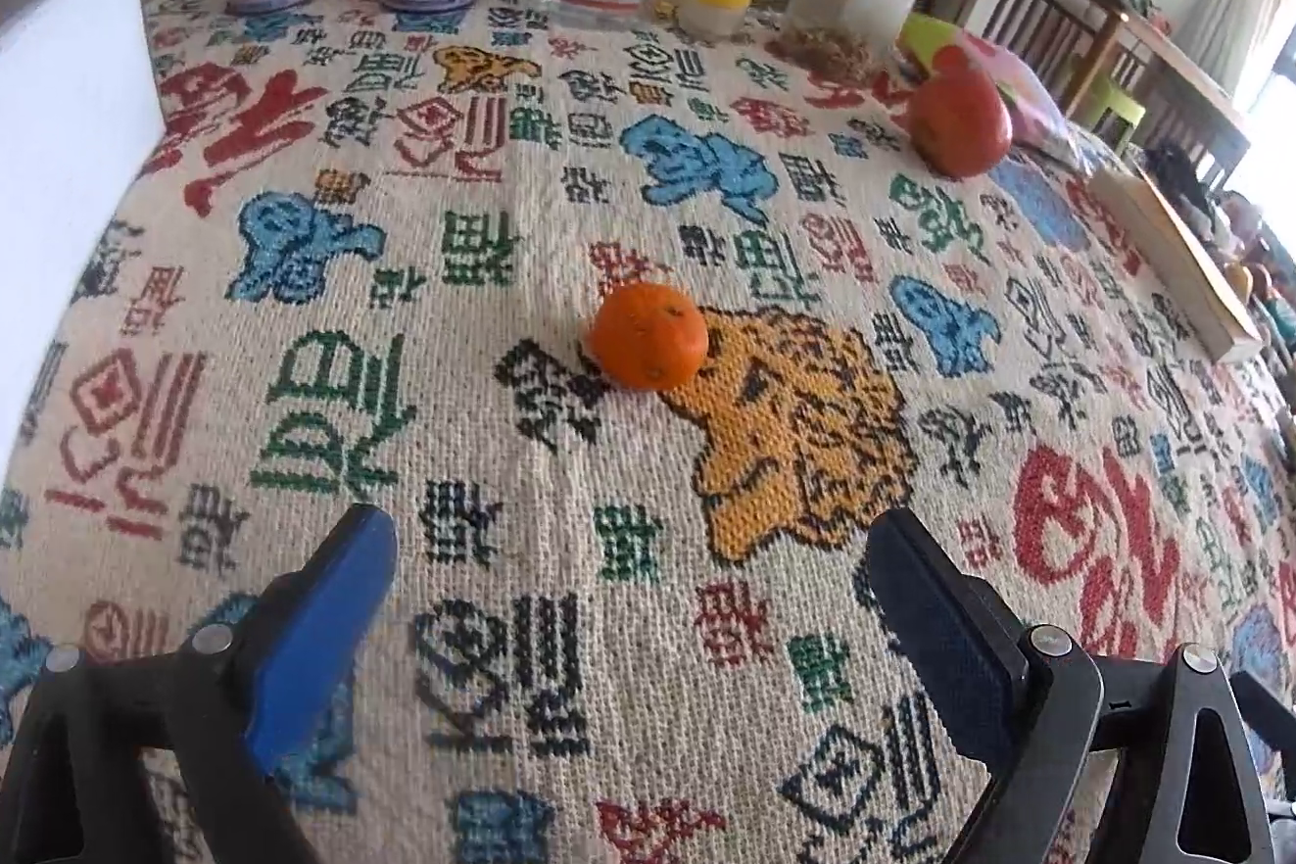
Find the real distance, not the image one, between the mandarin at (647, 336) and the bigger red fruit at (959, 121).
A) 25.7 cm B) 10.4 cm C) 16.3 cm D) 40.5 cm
A
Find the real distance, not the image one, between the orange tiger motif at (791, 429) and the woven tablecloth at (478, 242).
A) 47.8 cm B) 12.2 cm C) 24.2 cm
B
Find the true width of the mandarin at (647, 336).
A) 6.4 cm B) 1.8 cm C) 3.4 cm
C
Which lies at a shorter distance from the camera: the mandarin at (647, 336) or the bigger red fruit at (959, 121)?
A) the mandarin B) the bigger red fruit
A
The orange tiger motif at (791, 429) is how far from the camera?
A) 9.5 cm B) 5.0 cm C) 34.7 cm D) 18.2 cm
D
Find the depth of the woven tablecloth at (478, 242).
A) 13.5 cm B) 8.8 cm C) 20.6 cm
C
